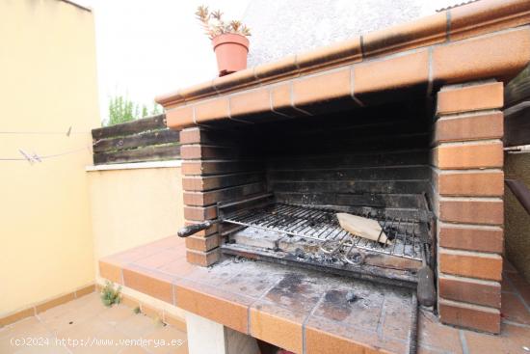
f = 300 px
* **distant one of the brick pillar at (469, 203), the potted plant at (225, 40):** potted plant
